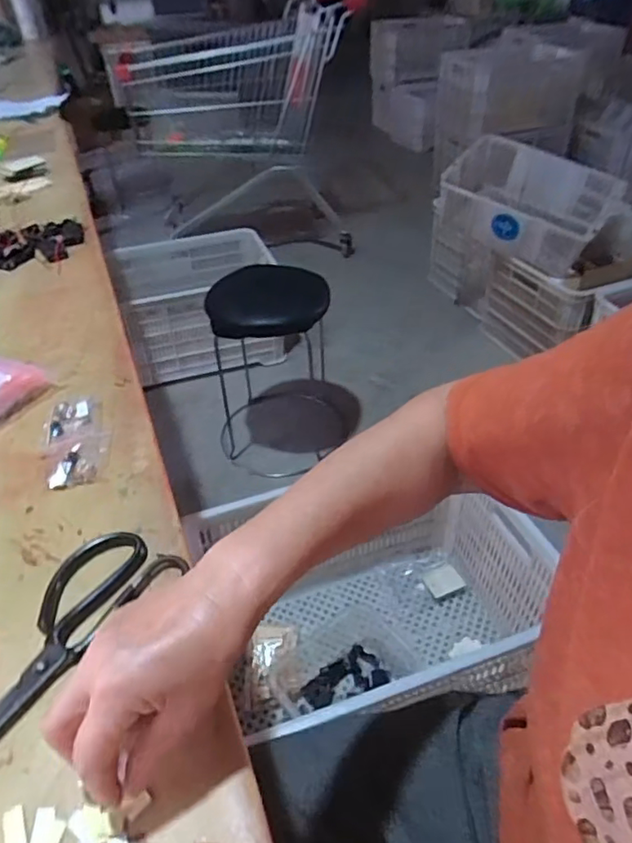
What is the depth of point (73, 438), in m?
0.56
